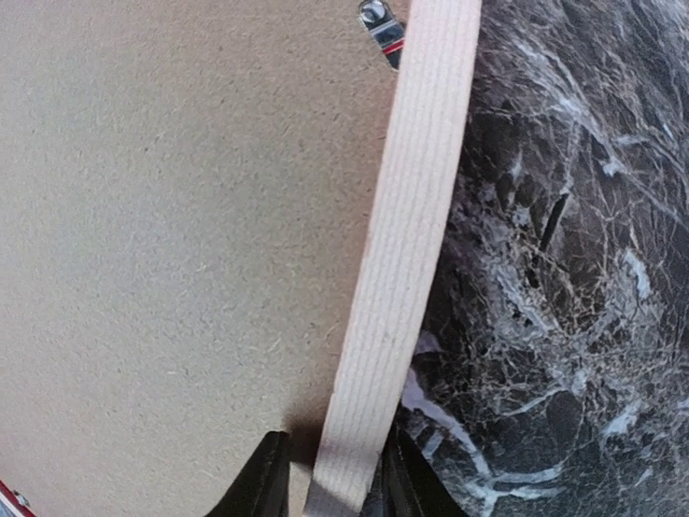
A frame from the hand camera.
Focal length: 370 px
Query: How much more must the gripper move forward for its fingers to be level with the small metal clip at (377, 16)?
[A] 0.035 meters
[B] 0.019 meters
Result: [A]
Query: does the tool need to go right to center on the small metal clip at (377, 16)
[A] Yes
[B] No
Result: [A]
